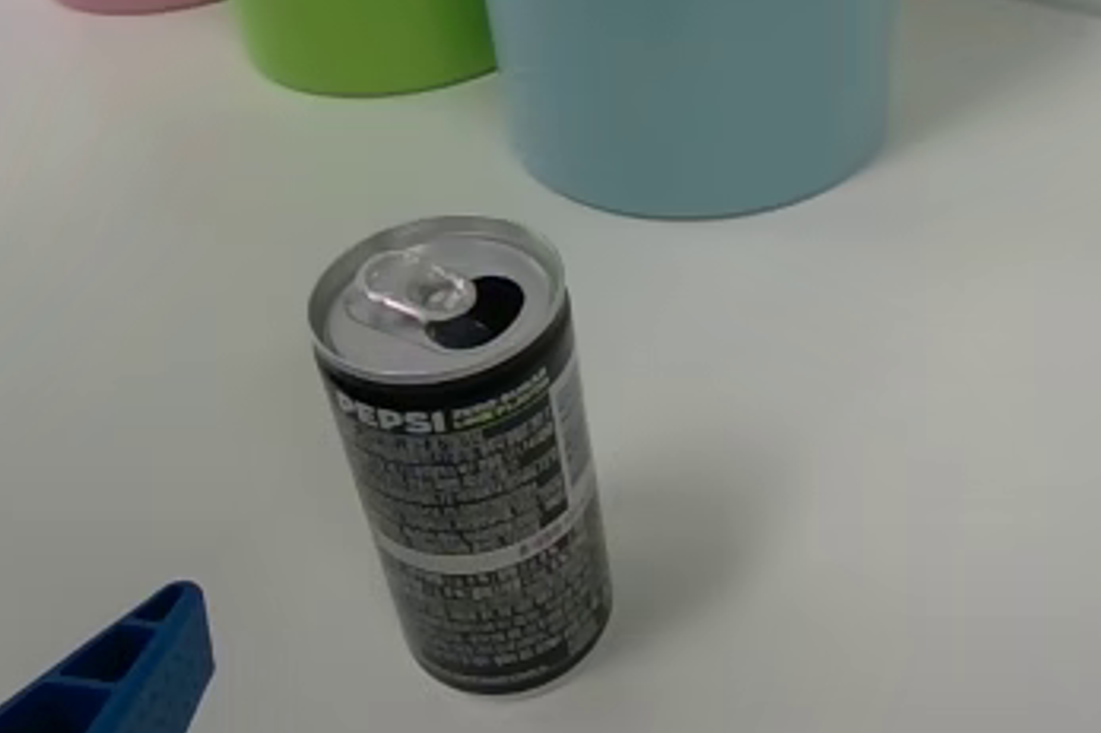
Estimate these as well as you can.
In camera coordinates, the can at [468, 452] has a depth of 24.3 centimeters.
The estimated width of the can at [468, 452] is 4.9 centimeters.
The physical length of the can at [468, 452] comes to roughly 11.2 centimeters.
